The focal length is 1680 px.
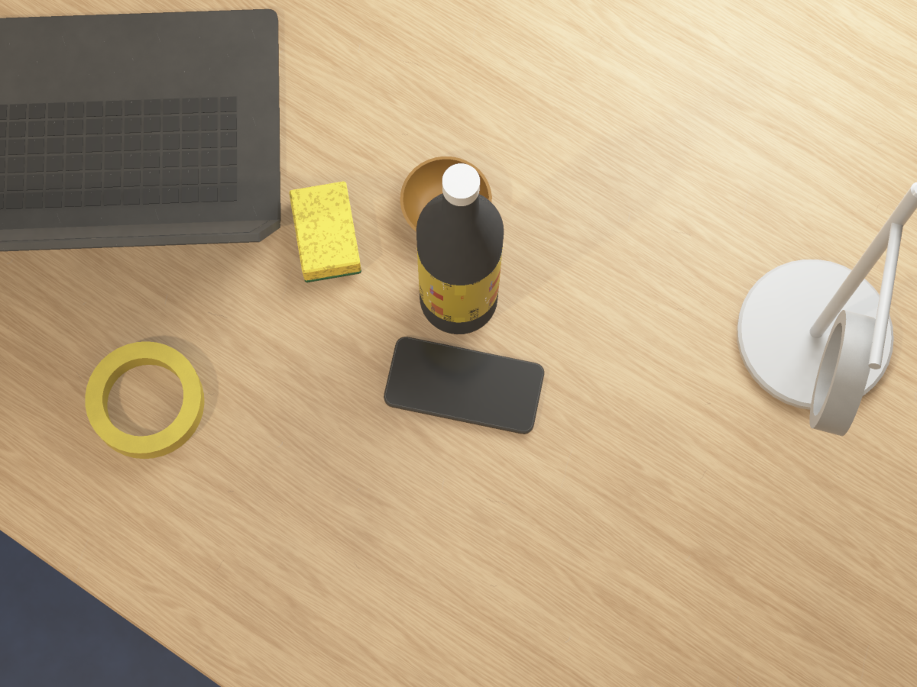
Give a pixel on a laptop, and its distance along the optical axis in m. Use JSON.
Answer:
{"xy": [139, 130], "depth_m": 1.669}

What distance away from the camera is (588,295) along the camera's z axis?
1.637m

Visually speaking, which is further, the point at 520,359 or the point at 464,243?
the point at 520,359

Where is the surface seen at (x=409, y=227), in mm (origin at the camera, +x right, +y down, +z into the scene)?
(-48, -114, 1655)

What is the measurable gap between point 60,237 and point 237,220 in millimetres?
221

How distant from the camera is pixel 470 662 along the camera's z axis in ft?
5.041

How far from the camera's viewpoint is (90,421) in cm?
157.3

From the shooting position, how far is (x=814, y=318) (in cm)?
161.7

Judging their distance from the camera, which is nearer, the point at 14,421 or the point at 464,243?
the point at 464,243

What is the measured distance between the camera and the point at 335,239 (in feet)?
5.305

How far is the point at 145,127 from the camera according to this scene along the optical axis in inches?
65.73

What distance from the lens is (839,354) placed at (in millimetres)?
1285

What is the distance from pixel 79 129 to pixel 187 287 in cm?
19.6

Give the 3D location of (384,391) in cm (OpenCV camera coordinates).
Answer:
(-7.0, 4.6, 160.1)

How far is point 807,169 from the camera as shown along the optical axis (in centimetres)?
167.5

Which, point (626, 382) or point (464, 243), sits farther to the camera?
point (626, 382)

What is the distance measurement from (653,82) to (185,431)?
58.4 centimetres

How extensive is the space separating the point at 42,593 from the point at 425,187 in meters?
0.979
